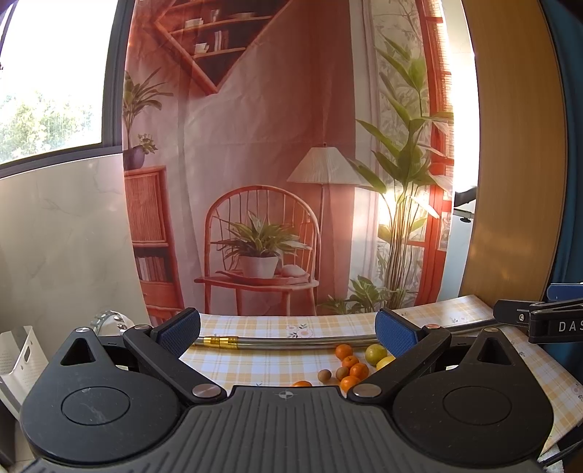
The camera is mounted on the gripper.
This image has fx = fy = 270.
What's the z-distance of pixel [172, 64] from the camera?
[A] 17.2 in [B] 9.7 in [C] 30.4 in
[C]
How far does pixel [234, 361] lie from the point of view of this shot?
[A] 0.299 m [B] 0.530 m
[B]
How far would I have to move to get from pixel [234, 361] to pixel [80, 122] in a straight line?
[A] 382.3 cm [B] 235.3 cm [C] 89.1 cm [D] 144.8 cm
[D]
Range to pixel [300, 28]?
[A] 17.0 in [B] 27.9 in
[B]
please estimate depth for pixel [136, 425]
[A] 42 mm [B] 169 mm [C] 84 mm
[A]
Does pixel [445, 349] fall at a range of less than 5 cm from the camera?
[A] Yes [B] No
[B]
